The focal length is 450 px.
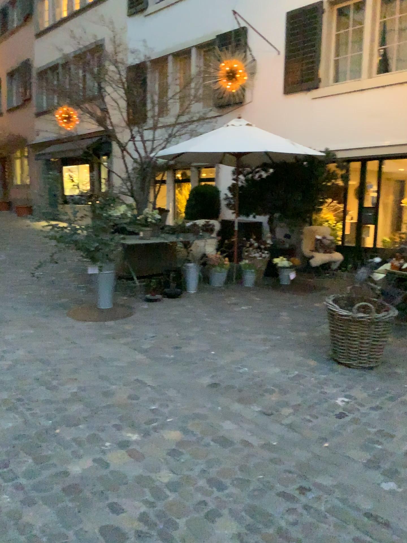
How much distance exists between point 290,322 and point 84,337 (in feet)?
7.09

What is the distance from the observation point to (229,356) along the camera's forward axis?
382cm

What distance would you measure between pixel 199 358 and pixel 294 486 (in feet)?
5.59

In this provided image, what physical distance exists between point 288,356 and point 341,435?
124cm

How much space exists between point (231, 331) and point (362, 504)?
251cm

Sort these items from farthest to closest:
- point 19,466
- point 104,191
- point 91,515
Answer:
point 104,191, point 19,466, point 91,515

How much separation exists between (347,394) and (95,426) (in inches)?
69.8

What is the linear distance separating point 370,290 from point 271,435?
2.73 meters

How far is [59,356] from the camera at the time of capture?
11.7 feet

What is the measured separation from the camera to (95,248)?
15.4 feet

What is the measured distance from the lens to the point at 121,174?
4.79m

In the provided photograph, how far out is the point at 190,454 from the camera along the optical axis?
7.63 ft

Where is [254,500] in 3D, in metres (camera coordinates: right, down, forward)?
(0.23, 1.04, 2.00)

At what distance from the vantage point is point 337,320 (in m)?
3.69

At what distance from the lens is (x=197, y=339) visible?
13.8 ft

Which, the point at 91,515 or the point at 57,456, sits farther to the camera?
the point at 57,456

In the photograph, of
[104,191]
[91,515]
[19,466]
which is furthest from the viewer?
[104,191]

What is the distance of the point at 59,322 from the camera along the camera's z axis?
4457 mm

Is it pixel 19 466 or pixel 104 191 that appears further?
pixel 104 191

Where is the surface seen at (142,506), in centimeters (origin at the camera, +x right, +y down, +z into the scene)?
(-26, 103, 191)

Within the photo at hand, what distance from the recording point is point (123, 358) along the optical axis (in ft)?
12.0

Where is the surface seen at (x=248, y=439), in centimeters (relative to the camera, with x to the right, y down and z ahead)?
(26, 98, 254)
